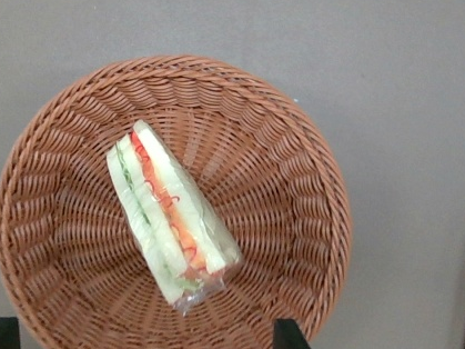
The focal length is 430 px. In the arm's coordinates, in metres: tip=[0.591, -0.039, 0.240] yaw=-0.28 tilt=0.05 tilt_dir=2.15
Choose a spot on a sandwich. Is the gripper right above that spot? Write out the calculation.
Sandwich: at (170, 215)
Going straight down, the gripper lands at: (169, 241)
Offset right in the image ≈ 0.000 m
Offset up in the image ≈ 0.016 m
Image right, in the arm's axes = (cos(yaw), sin(yaw)) = (cos(-0.28), sin(-0.28)) = (0.961, -0.276)
Image up, in the arm's axes = (-sin(yaw), cos(yaw)) = (0.276, 0.961)
Move = offset right * image right + offset up * image up = 0.000 * (0.961, -0.276) + 0.016 * (0.276, 0.961) = (0.004, 0.015) m
Target = tip + move = (0.591, -0.039) + (0.004, 0.015) = (0.595, -0.024) m
Distance to move = sqrt(0.004^2 + 0.015^2) = 0.016 m
Lined up (within 0.02 m)? 0.016 < 0.02, so yes
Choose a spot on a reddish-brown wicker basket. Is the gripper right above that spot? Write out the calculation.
Reddish-brown wicker basket: at (68, 248)
Going straight down, the gripper lands at: (169, 241)
Offset right in the image ≈ -0.102 m
Offset up in the image ≈ -0.035 m
Image right, in the arm's axes = (cos(yaw), sin(yaw)) = (cos(-0.28), sin(-0.28)) = (0.961, -0.276)
Image up, in the arm's axes = (-sin(yaw), cos(yaw)) = (0.276, 0.961)
Move = offset right * image right + offset up * image up = -0.102 * (0.961, -0.276) + (-0.035) * (0.276, 0.961) = (-0.108, -0.005) m
Target = tip + move = (0.591, -0.039) + (-0.108, -0.005) = (0.483, -0.044) m
Distance to move = sqrt((-0.108)^2 + (-0.005)^2) = 0.108 m
Lined up (within 0.02 m)? 0.108 >= 0.02, so no
